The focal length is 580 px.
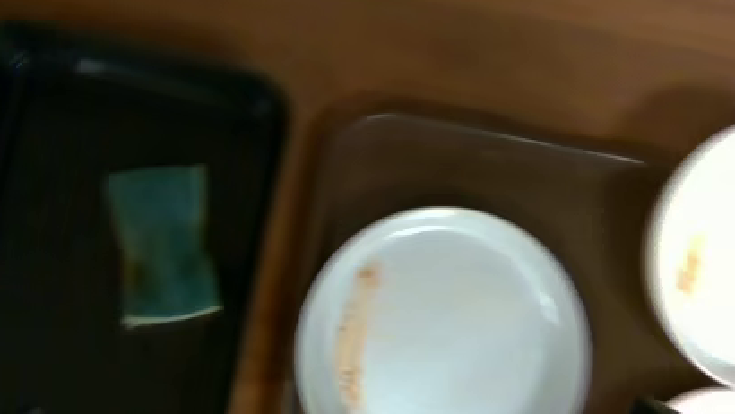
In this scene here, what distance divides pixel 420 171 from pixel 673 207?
0.173 m

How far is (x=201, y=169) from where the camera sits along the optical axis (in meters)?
0.373

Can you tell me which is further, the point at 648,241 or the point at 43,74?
the point at 648,241

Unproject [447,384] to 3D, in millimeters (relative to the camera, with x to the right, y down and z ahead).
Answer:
(52, 118, 385)

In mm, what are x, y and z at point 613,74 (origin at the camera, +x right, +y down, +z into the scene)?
(179, -96, 435)

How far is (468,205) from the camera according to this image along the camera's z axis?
0.403m

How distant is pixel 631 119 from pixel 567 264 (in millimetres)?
119

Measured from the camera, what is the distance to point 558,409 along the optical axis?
1.276 ft

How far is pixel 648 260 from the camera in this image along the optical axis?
398 millimetres

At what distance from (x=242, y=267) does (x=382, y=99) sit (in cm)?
14.8

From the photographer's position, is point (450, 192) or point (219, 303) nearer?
point (219, 303)

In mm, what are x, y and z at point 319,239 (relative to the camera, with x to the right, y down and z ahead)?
(-32, 21, 382)

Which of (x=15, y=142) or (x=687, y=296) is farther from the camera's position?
(x=687, y=296)

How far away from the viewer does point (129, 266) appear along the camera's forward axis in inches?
14.07

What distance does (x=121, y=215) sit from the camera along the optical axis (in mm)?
359

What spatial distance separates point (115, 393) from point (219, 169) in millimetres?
155

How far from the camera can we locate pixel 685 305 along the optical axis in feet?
1.368

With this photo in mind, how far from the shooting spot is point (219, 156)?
377 millimetres

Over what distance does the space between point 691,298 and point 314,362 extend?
0.270 meters

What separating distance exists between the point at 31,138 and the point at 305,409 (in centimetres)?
24.2

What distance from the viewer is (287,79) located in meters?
0.392
